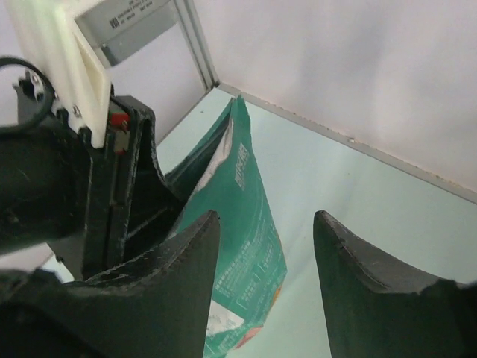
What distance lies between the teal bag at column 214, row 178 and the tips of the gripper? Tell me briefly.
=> 0.089 m, roughly.
